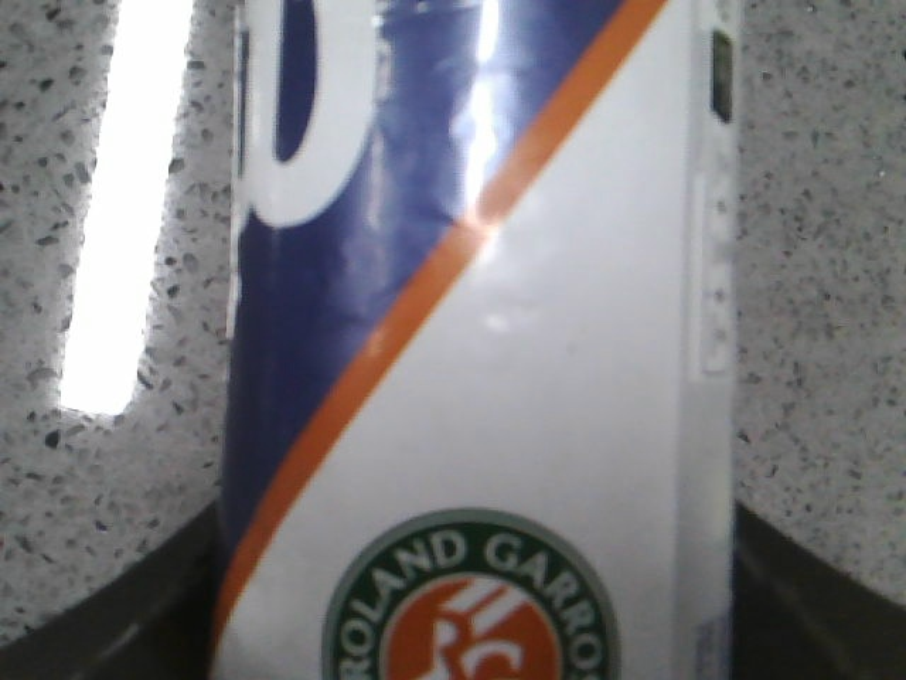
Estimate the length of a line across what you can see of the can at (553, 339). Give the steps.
Real span ≈ 5.0 cm
Edge pixels: (232, 338), (734, 341)
Apparent span = √((734 − 232)² + (341 − 338)²) = 502 px
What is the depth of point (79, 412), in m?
0.117
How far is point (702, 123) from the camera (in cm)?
6.7
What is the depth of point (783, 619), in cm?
6.7
